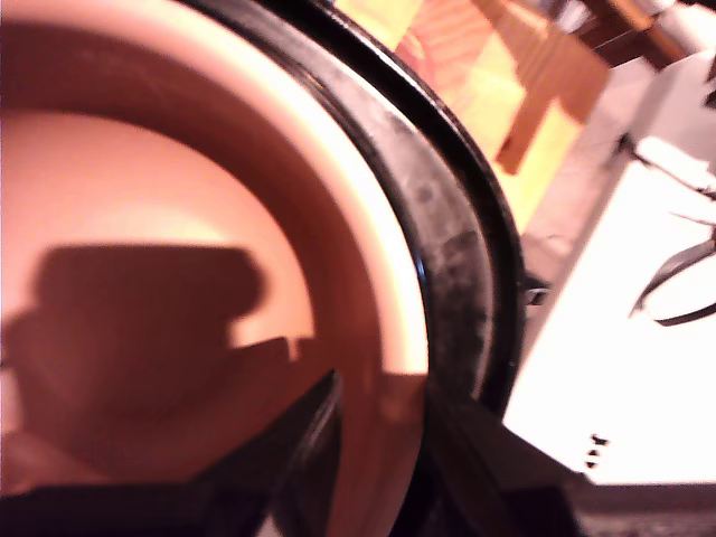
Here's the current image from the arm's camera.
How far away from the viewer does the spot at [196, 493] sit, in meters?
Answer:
Depth: 0.058 meters.
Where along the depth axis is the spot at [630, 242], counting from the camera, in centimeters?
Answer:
It's 31.8 centimeters away.
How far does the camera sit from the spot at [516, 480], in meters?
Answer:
The camera is 0.077 meters from the spot at [516, 480].
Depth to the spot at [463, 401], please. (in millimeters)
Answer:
Approximately 108 millimeters.
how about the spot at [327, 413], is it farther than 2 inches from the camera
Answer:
yes
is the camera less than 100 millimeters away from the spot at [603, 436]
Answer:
no
